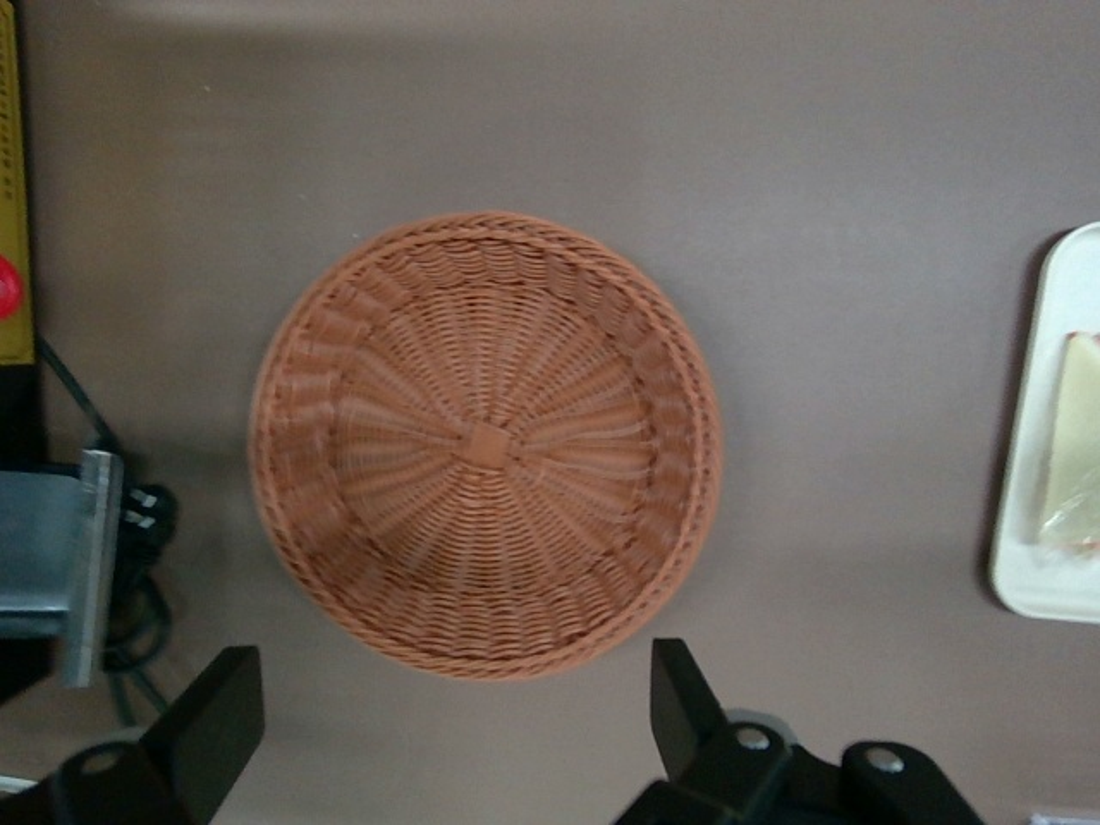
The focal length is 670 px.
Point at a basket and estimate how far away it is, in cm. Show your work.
Position in the image: (487, 447)
Opposite edges: (319, 278), (653, 612)
Size in pixels = √((653 − 319)² + (612 − 278)²) = 472 px
True size ≈ 29.3 cm
Distance = focal length × true size / size in pixels = 670 × 29.3 / 472 = 41.6 cm
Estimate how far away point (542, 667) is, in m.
0.432
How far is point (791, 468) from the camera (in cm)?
46.2
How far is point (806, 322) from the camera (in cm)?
45.1
